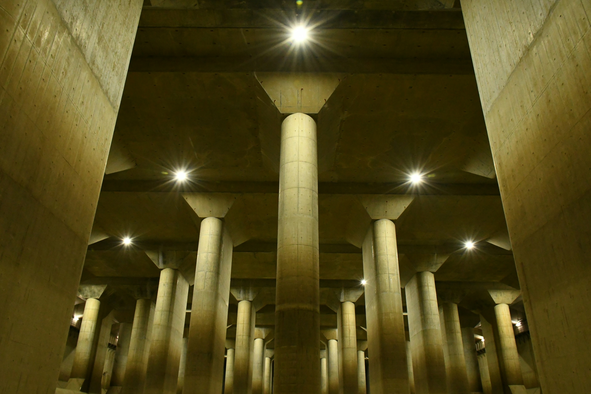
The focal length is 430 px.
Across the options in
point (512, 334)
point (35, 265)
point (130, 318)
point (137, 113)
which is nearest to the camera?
point (35, 265)

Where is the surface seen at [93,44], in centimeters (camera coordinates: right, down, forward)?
(-346, -262, 733)

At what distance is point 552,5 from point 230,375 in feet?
144

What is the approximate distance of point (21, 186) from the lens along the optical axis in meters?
5.32

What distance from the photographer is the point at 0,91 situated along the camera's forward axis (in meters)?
4.91

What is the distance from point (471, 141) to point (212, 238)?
11.3 meters

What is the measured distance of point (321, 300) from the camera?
34406mm

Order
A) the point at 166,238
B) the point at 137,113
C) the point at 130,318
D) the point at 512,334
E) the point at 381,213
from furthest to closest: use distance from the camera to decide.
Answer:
the point at 130,318 > the point at 512,334 > the point at 166,238 > the point at 381,213 > the point at 137,113

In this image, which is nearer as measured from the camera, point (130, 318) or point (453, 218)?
point (453, 218)

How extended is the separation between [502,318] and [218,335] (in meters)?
21.9

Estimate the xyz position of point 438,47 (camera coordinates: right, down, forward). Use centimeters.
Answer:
(430, -450, 1280)

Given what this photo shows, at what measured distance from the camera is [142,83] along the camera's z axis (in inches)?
540

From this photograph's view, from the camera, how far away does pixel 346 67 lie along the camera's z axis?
13.2 m

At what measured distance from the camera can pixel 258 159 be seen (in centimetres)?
1752

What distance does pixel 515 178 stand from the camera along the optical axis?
7.20 m

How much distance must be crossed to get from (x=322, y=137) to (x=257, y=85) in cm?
286

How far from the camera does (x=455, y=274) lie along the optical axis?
2883 centimetres

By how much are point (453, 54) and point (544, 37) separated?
711 cm

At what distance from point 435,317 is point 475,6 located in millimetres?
17528

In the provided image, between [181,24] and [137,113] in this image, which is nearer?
[181,24]

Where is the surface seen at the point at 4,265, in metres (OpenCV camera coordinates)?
(-3.44, 0.80, 5.04)

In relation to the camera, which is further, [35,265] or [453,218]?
[453,218]

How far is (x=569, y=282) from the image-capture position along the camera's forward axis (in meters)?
5.61
